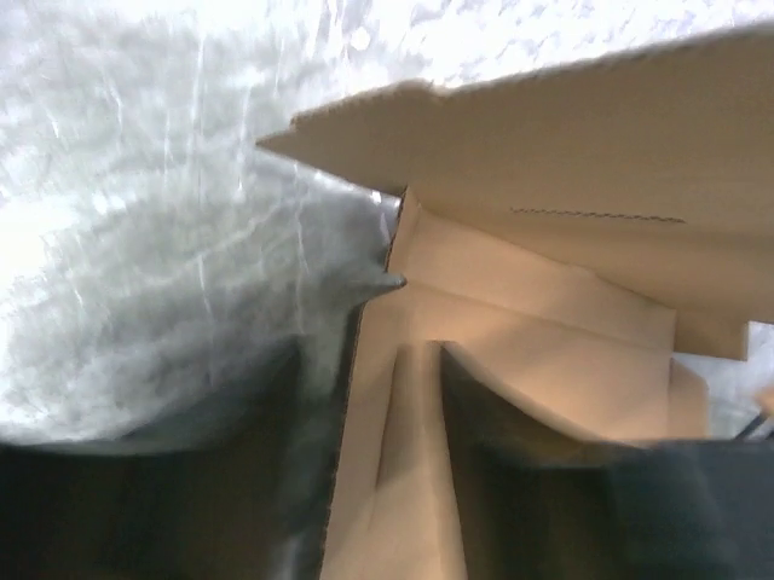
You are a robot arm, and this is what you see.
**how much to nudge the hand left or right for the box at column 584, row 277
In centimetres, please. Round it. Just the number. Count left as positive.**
-10

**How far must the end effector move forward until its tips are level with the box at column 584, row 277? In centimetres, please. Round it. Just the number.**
7

